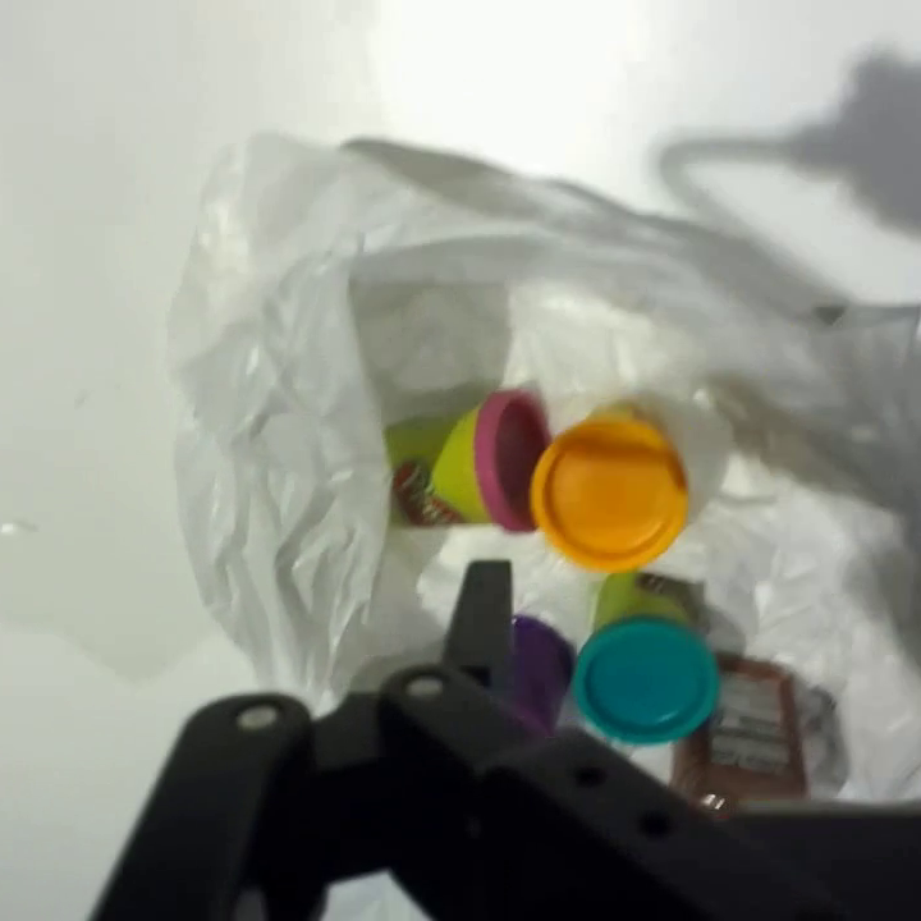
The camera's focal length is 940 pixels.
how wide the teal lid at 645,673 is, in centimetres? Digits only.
5.1
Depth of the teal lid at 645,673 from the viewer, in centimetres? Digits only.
32.6
